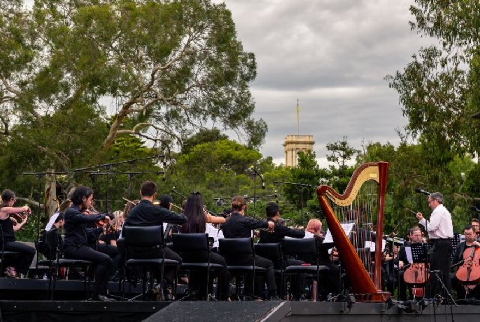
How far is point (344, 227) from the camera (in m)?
11.266
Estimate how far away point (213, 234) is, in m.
13.289
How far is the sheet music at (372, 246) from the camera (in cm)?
1166.4
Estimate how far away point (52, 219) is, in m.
12.523
